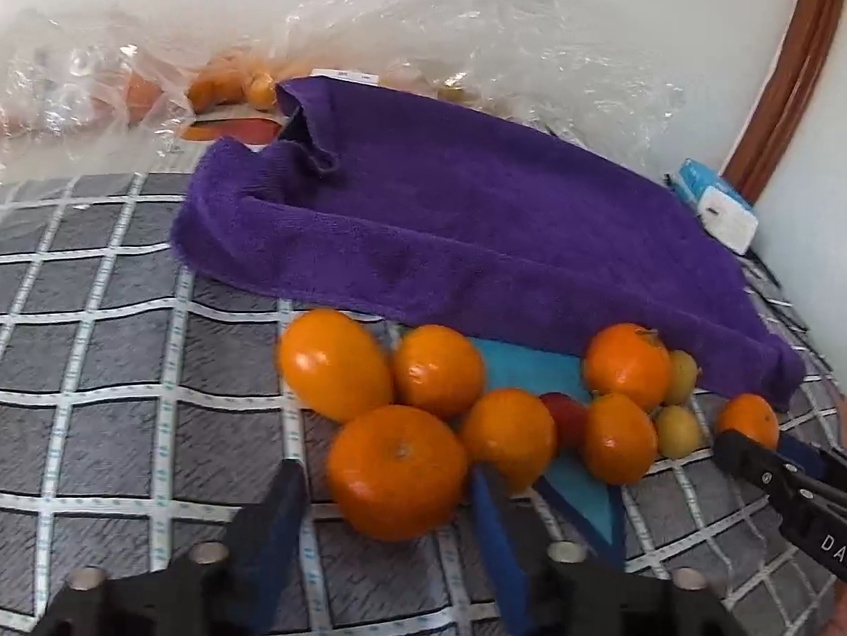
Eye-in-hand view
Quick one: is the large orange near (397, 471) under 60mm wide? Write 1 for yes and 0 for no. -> 1
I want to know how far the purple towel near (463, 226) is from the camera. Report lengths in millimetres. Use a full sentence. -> From the lens, the purple towel near (463, 226) is about 228mm away.
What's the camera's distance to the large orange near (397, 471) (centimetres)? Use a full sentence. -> The large orange near (397, 471) has a depth from the camera of 10.5cm.
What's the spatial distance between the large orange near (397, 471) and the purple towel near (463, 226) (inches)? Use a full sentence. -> A string stretched from the large orange near (397, 471) to the purple towel near (463, 226) would measure 6.5in.
